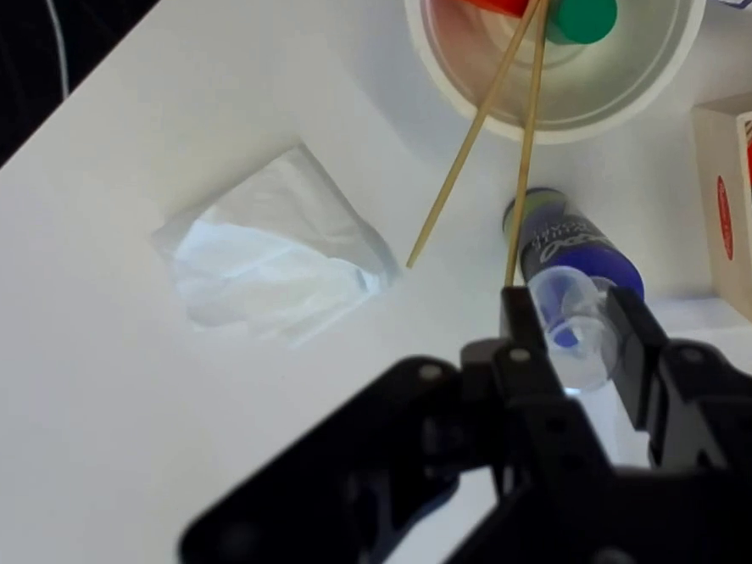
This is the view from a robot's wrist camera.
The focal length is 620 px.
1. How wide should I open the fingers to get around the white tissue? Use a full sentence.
The real-world width of the white tissue is close to 13.1 centimetres.
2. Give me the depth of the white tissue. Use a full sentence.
The estimated depth of the white tissue from the camera is 39.6 centimetres.
